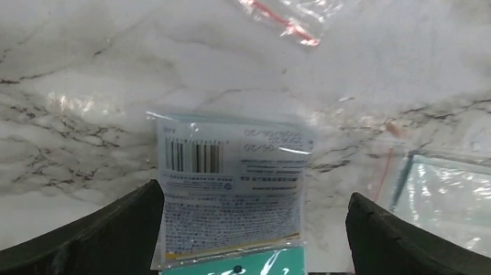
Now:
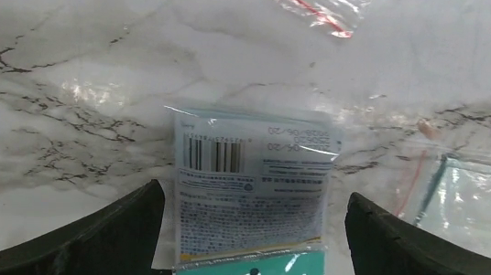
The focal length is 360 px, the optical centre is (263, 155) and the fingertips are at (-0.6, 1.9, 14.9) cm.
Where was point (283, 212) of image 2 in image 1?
[262, 209]
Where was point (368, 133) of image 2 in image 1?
[339, 133]
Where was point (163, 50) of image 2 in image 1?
[144, 61]
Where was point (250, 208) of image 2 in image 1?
[230, 207]
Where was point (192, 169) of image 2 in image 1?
[175, 171]
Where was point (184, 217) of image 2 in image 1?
[168, 218]
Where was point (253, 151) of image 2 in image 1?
[231, 152]
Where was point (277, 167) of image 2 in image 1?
[254, 167]
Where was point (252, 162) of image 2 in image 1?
[230, 163]
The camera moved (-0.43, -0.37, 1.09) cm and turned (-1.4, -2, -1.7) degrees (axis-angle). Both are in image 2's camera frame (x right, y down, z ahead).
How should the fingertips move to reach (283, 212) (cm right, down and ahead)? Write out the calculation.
Same point in image 1: (262, 209)
Lens distortion: small
Without the rotation = (262, 209) rotated by (1.4, 2, 1.7) degrees = (273, 200)
Parallax in y = 200 - 212 = -12 px
Pixels from centre = 200 - 155 = 45 px
Depth = (focal length * move down - pixels from centre * move ahead) / parallax = (360 * (-0.37) - 45 * 1.09) / (-12) = (-133.2 - 49.05) / (-12) = -182.25 / (-12) = 15.2 cm
Right of the camera = (x - centre x) * depth / focal length = (283 - 263) * 15.2 / 360 = 0.8 cm
Down from the camera = (y - centre y) * depth / focal length = (212 - 155) * 15.2 / 360 = 2.4 cm
Offset = (right, down, depth) - fingertips = (0.8, 2.4, 15.2) - (-0.6, 1.9, 14.9) = (1.4, 0.5, 0.3) cm
Between the fingers? yes
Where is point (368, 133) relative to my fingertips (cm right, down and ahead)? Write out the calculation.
Same point in image 1: (339, 133)
Lens distortion: small
Without the rotation = (339, 133) rotated by (1.4, 2, 1.7) degrees = (353, 126)
Parallax in x = 353 - 368 = -15 px
Pixels from centre = 353 - 263 = 90 px
Depth = (focal length * move right - pixels from centre * move ahead) / parallax = (360 * (-0.43) - 90 * 1.09) / (-15) = (-154.8 - 98.1) / (-15) = -252.9 / (-15) = 16.9 cm
Right of the camera = (x - centre x) * depth / focal length = (368 - 263) * 16.9 / 360 = 4.9 cm
Down from the camera = (y - centre y) * depth / focal length = (133 - 155) * 16.9 / 360 = -1.0 cm
Offset = (right, down, depth) - fingertips = (4.9, -1.0, 16.9) - (-0.6, 1.9, 14.9) = (5.5, -2.9, 2.0) cm
Between the fingers? no
